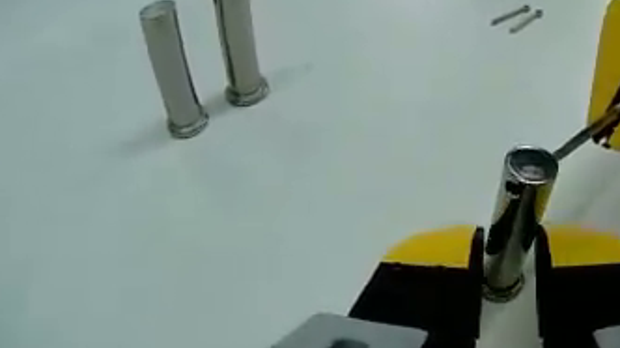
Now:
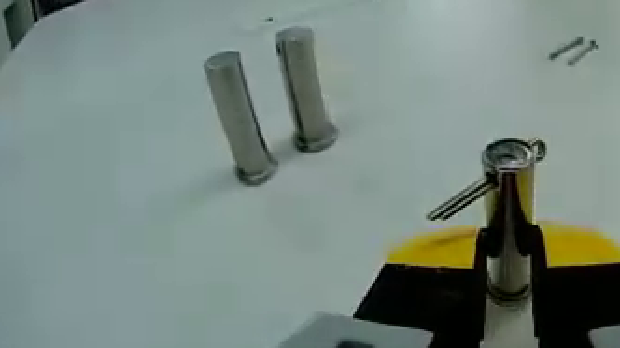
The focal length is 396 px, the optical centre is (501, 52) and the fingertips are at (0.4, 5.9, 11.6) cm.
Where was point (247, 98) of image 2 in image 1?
[180, 49]
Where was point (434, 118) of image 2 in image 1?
[370, 78]
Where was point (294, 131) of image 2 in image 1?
[226, 84]
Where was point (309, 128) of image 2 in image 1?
[241, 81]
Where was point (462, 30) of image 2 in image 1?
out of view
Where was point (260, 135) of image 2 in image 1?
[192, 87]
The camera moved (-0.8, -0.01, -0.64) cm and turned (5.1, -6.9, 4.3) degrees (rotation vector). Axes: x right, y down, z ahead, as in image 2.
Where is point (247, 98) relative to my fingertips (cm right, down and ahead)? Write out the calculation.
Same point in image 1: (180, 49)
Lens distortion: too large to triangulate
Depth by eye ~ 15.9 cm
Right of the camera ~ -12.1 cm
Down from the camera ~ 2.2 cm
From the fingertips = (right, down, depth) - fingertips = (-12.1, 2.2, 15.9) - (0.4, 5.9, 11.6) = (-12.5, -3.7, 4.3) cm
Would the fingertips close on that exact spot? no
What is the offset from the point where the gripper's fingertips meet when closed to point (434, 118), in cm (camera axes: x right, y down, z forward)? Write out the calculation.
Same point in image 1: (370, 78)
Lens distortion: too large to triangulate
Depth by eye ~ 23.4 cm
Right of the camera ~ -4.1 cm
Down from the camera ~ 4.0 cm
From the fingertips = (right, down, depth) - fingertips = (-4.1, 4.0, 23.4) - (0.4, 5.9, 11.6) = (-4.5, -1.9, 11.8) cm
Would the fingertips close on that exact spot? no
